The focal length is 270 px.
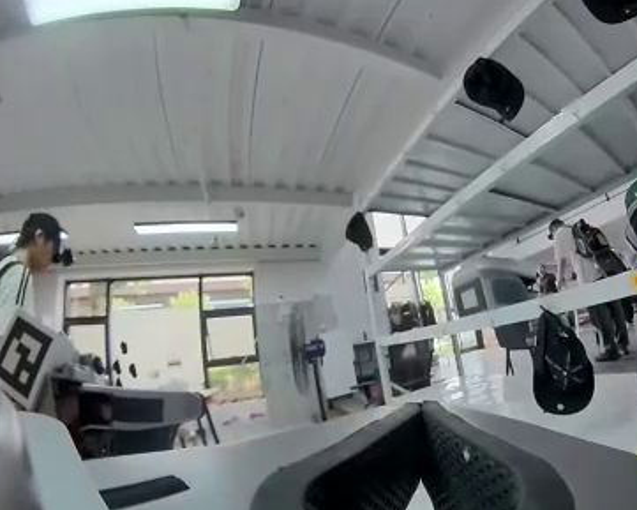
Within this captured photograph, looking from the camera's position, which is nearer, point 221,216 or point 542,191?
point 542,191

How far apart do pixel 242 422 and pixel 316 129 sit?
12.745 ft

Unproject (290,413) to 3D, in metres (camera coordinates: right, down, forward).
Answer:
(-0.548, 2.312, 3.747)

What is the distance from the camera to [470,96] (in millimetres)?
666

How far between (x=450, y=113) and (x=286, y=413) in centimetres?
418.6

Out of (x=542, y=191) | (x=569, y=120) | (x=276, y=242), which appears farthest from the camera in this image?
(x=276, y=242)

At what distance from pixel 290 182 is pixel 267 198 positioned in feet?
1.028

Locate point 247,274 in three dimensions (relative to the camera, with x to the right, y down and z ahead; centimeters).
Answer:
(-123.9, 32.6, 490.1)

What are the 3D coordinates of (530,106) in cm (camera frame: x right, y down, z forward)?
(84.6, -68.8, 83.1)

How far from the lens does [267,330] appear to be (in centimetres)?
424.9

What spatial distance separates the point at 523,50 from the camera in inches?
23.90

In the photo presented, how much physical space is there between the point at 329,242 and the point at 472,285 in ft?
12.118

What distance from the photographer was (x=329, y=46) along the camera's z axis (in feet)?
4.846

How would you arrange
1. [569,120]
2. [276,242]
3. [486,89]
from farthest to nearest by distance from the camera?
1. [276,242]
2. [486,89]
3. [569,120]

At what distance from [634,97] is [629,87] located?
14.2cm

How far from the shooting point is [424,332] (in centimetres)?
100.8

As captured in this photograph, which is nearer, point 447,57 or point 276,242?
point 447,57

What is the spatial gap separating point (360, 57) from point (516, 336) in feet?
7.969

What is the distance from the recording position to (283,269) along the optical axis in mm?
4835

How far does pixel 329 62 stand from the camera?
1.759 meters

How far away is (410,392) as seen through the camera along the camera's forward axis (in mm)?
1421

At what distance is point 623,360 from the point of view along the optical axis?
1.151m

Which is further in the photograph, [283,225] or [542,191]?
[283,225]
